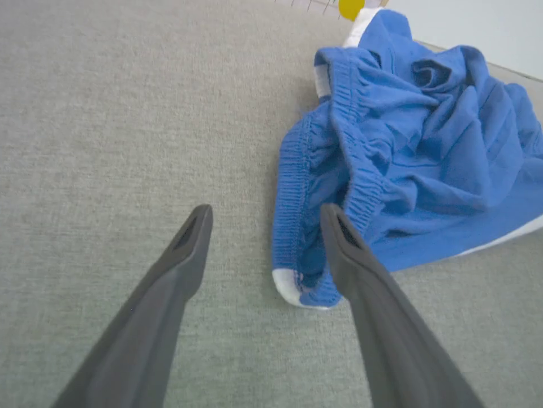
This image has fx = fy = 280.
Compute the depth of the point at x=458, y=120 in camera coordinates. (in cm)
20.1 cm

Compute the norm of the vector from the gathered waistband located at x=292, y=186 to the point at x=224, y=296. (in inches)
2.7 in

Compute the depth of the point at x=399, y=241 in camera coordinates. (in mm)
172 mm

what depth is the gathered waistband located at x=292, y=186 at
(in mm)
158 mm

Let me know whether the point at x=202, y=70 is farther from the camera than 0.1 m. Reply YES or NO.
YES

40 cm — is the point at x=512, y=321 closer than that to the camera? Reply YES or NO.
YES

